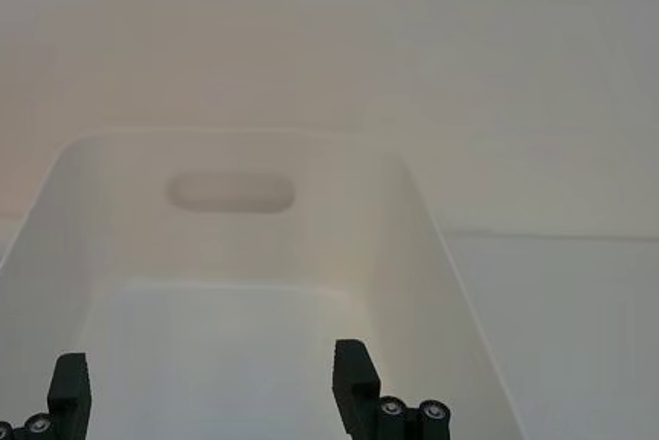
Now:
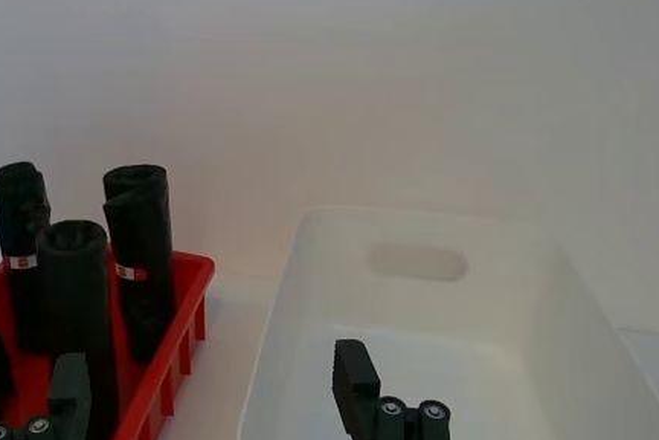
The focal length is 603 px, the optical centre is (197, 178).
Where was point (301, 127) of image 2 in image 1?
[64, 17]
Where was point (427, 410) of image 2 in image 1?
on the gripper
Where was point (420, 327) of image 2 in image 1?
[241, 272]
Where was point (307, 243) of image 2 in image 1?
[77, 187]
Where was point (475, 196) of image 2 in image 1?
[303, 94]
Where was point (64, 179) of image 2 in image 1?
out of view
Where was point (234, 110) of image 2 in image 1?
out of view
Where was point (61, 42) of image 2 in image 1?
out of view
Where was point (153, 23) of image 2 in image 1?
out of view
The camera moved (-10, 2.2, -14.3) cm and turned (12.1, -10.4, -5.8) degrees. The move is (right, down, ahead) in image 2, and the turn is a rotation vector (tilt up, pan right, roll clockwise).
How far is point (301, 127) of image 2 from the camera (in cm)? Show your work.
Same point in image 1: (64, 17)
Lens distortion: small
Without the rotation = (64, 17) rotated by (-12.1, 10.4, 5.8) degrees = (188, 144)
Disparity in x = 188 - 301 = -113 px
Pixels from centre = 188 - 197 = -9 px
Depth = (focal length * move right - pixels from centre * move ahead) / disparity = (603 * (-10) - (-9) * (-14.3)) / (-113) = (-6030 - 128.7) / (-113) = -6158.7 / (-113) = 54.5 cm
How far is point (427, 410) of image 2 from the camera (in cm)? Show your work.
Same point in image 1: it moves with the camera, so can't triangulate
Depth by eye ~ 14.0 cm
